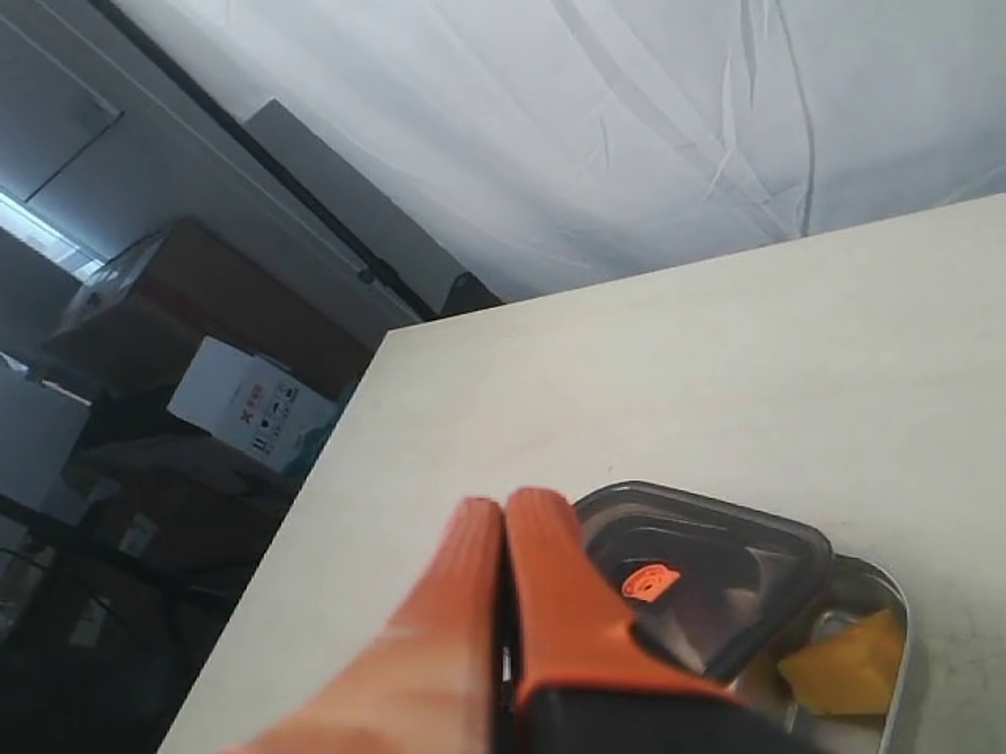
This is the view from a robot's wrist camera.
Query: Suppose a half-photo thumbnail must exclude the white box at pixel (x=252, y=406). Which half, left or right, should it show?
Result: Right
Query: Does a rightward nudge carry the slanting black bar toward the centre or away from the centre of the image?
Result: Toward the centre
